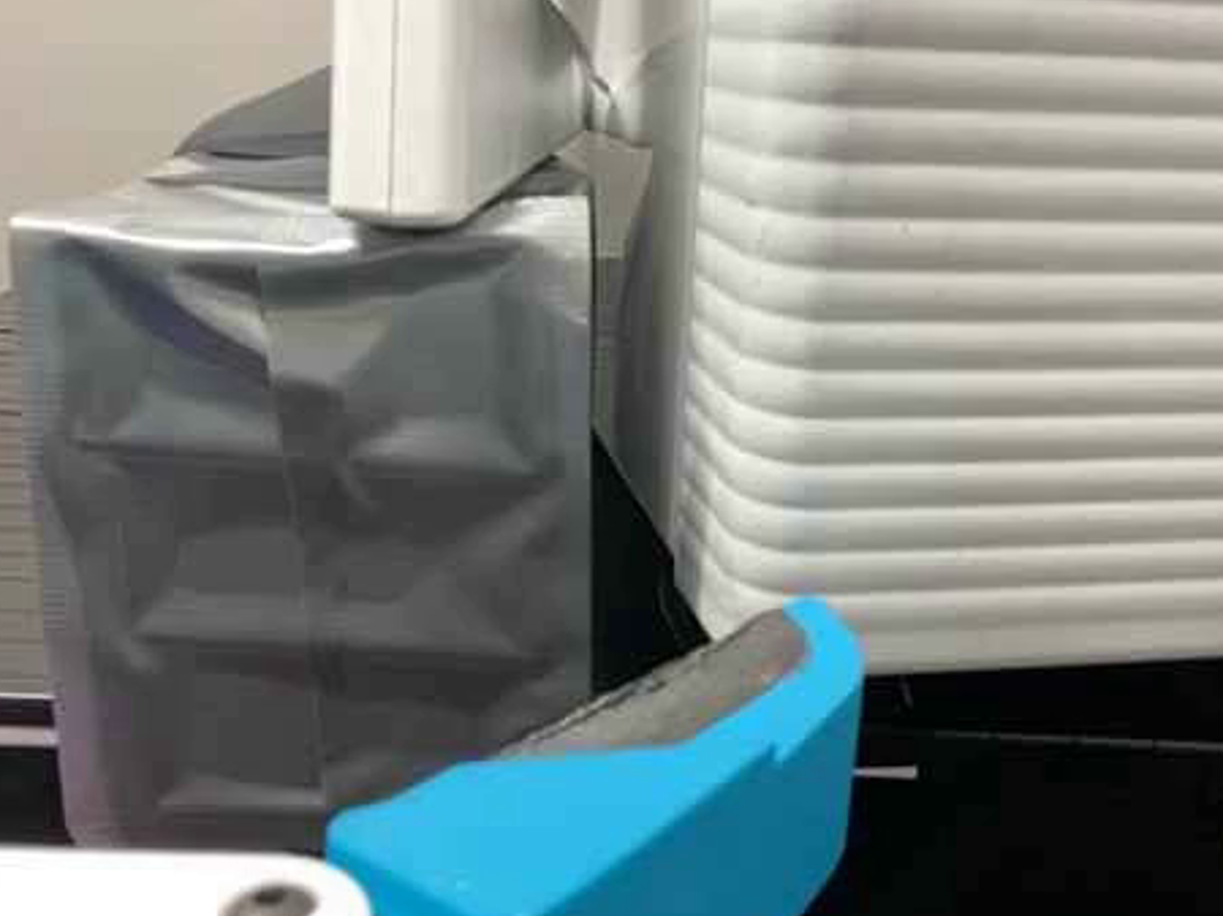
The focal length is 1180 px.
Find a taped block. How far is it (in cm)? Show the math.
Position in the image: (303, 534)
Endpoints: (33, 463), (591, 463)
Size in the image = 591 - 33 = 558 px
Actual size ~ 9.8 cm
Depth = focal length * actual size / size in the image = 1180 * 9.8 / 558 = 20.7 cm
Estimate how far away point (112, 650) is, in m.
0.224
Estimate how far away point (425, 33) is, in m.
0.172
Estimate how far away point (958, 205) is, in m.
0.172
